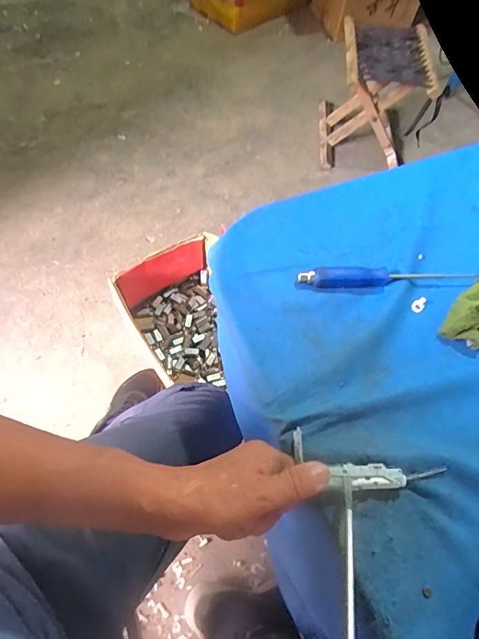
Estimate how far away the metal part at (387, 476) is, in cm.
32.9
